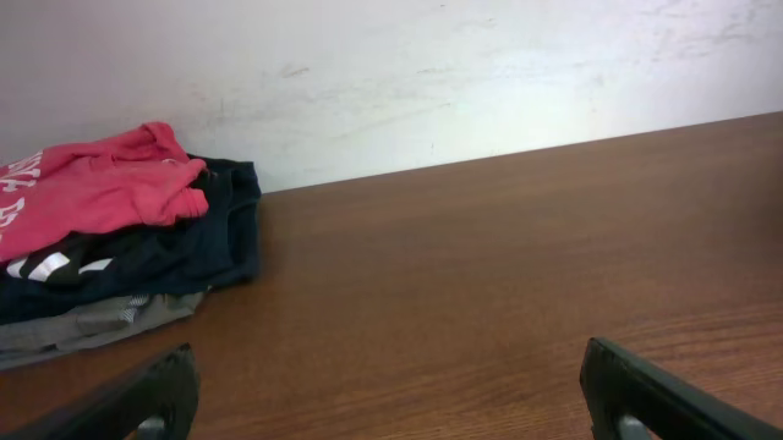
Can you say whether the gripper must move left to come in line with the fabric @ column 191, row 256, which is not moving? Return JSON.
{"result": true}
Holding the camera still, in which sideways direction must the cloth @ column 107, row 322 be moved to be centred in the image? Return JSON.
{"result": "right"}
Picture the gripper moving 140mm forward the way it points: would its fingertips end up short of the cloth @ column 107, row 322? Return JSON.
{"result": true}
